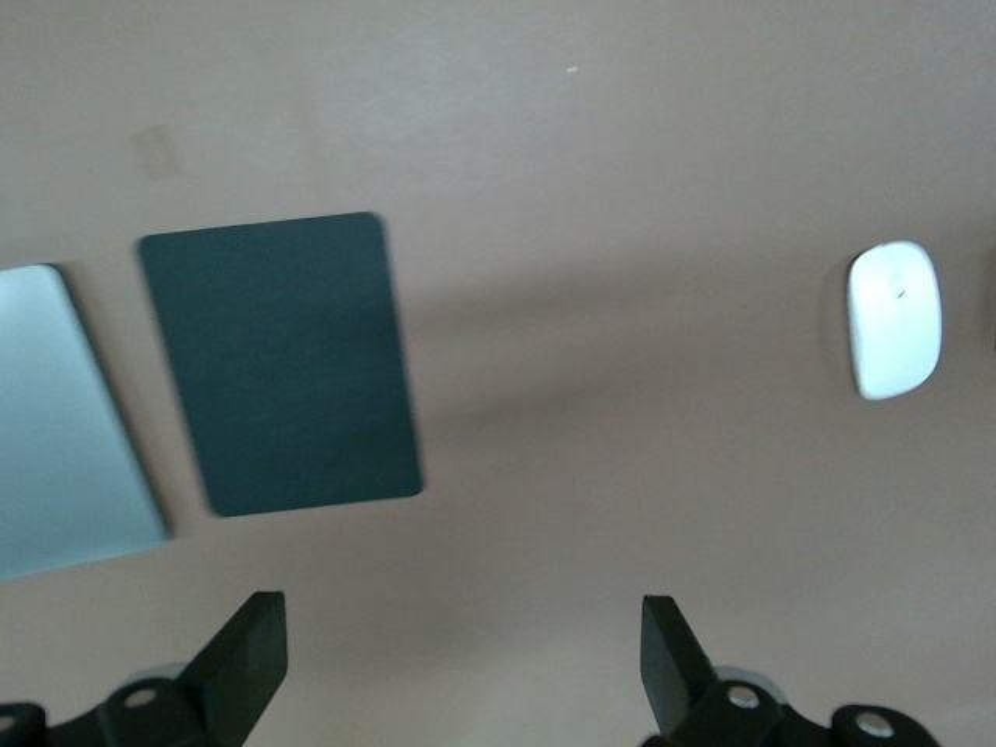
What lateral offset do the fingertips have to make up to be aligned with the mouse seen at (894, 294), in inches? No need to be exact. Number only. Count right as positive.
+11
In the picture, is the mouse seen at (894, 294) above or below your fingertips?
above
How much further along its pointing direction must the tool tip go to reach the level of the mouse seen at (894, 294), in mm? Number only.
264
